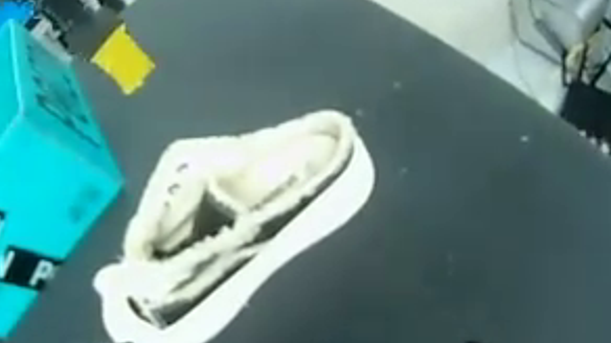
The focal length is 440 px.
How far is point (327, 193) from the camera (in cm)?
32.0
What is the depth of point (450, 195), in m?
0.32
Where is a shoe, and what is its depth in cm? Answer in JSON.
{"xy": [231, 208], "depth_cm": 30.4}
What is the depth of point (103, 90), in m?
0.60
